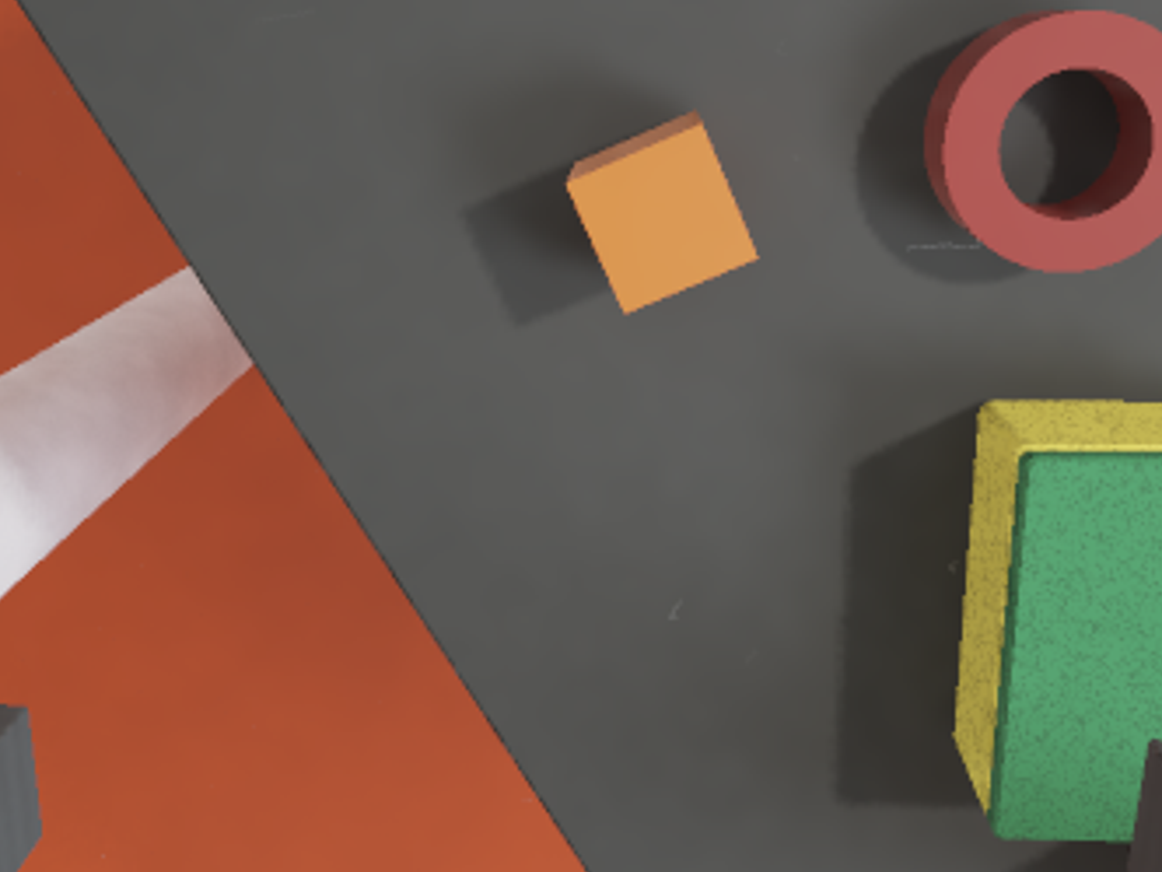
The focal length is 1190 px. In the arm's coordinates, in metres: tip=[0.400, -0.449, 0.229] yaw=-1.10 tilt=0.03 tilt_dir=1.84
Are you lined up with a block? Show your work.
Block: pixel (659, 211)
Spot straight below the gripper: (630, 249)
Error right in the picture ≈ 0.006 m
Error up in the picture ≈ 0.008 m
Picture right, in the arm's axes = (cos(yaw), sin(yaw)) = (cos(-1.10), sin(-1.10)) = (0.454, -0.891)
Picture up, in the arm's axes = (-sin(yaw), cos(yaw)) = (0.891, 0.454)
Move = error right × picture right + error up × picture up = 0.006 × (0.454, -0.891) + 0.008 × (0.891, 0.454) = (0.010, -0.002) m
New position = tip + move = (0.400, -0.449) + (0.010, -0.002) = (0.410, -0.451) m
Length of the move = √(0.010² + (-0.002)²) = 0.010 m
Lined up (within 0.02 m)? 0.010 < 0.02, so yes
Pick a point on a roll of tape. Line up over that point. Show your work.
Roll of tape: pixel (1139, 159)
Spot straight below the gripper: (630, 249)
Error right in the picture ≈ 0.108 m
Error up in the picture ≈ 0.019 m
Picture right, in the arm's axes = (cos(yaw), sin(yaw)) = (cos(-1.10), sin(-1.10)) = (0.454, -0.891)
Picture up, in the arm's axes = (-sin(yaw), cos(yaw)) = (0.891, 0.454)
Move = error right × picture right + error up × picture up = 0.108 × (0.454, -0.891) + 0.019 × (0.891, 0.454) = (0.066, -0.088) m
New position = tip + move = (0.400, -0.449) + (0.066, -0.088) = (0.466, -0.537) m
Length of the move = √(0.066² + (-0.088)²) = 0.110 m
Already lined up (within 0.02 m)? 0.110 ≥ 0.02, so no
